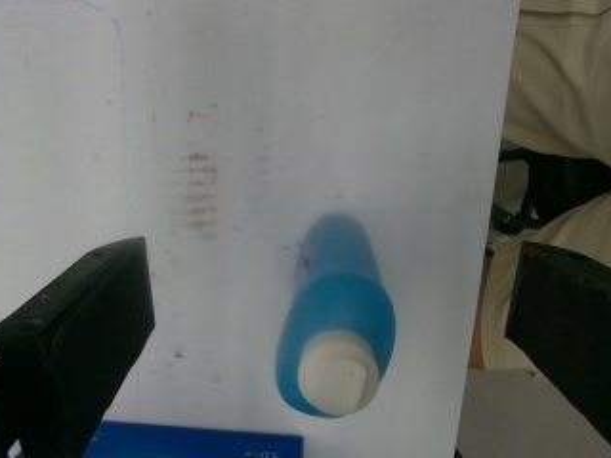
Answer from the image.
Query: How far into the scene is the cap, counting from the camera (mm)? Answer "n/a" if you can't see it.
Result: 156
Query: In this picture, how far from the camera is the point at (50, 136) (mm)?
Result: 338
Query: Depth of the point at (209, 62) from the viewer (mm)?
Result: 325
